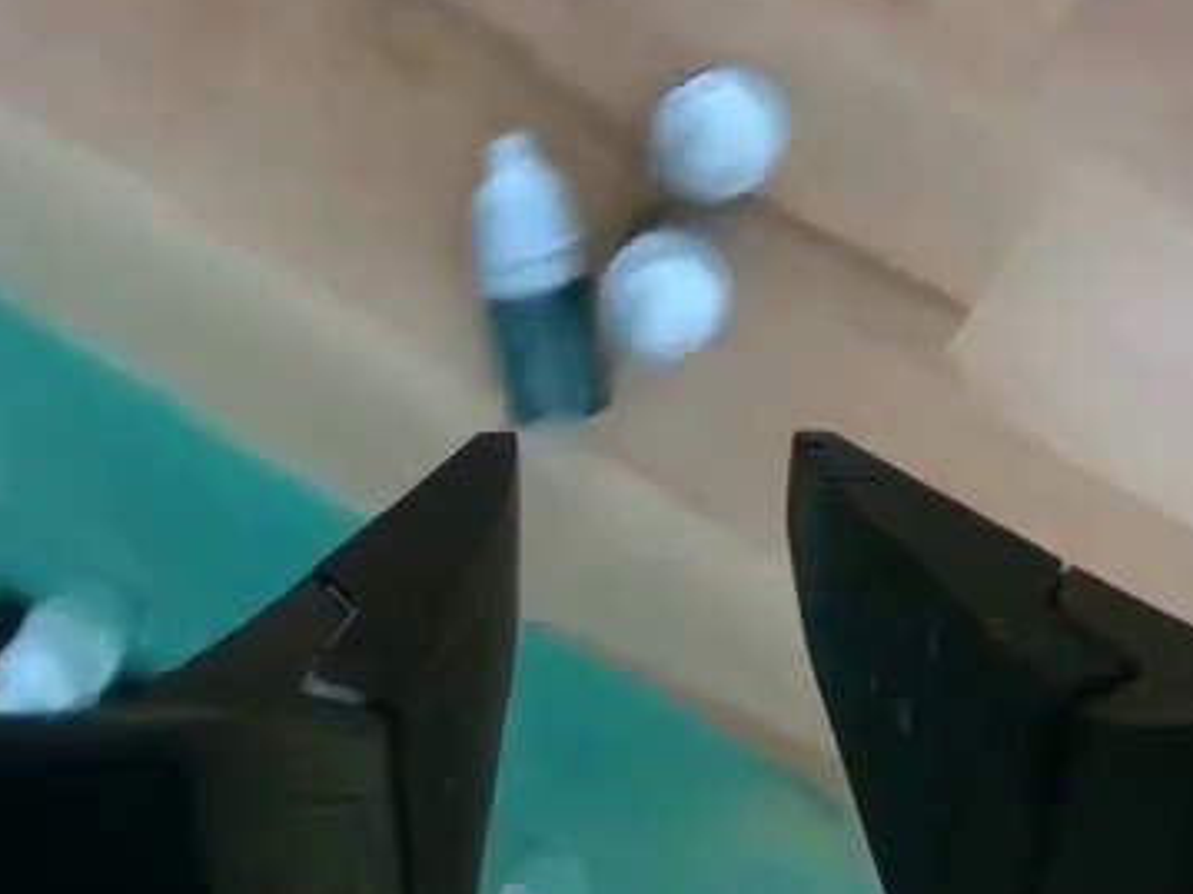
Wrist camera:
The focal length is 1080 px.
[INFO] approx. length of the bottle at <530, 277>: 0.047 m
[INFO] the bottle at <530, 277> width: 0.018 m
